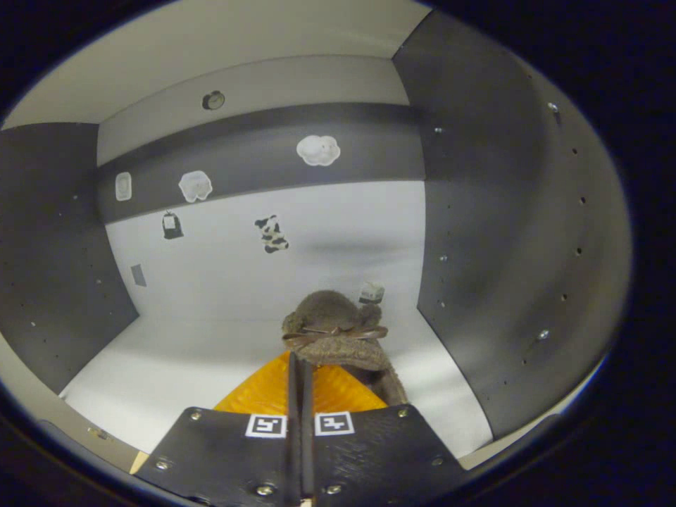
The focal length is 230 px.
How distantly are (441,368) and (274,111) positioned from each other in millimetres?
385

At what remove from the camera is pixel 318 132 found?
0.745ft

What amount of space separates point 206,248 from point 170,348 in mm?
174

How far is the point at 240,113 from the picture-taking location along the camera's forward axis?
0.206 m

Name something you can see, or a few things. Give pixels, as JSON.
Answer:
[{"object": "shoe", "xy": [338, 334]}]

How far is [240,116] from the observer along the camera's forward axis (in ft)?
0.681

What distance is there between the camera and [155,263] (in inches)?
10.05

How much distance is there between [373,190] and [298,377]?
0.757 feet

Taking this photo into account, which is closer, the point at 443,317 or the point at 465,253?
the point at 465,253

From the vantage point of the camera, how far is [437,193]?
0.233m

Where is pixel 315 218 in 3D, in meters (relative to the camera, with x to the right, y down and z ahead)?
(-0.025, -0.047, 0.262)

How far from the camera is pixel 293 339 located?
5.23 inches

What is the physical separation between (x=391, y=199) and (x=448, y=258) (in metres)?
0.102

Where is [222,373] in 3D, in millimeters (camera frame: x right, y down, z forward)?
(-126, 158, 200)

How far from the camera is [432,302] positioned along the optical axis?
274mm

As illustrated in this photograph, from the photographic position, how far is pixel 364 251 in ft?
0.927

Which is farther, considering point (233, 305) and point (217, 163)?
point (233, 305)
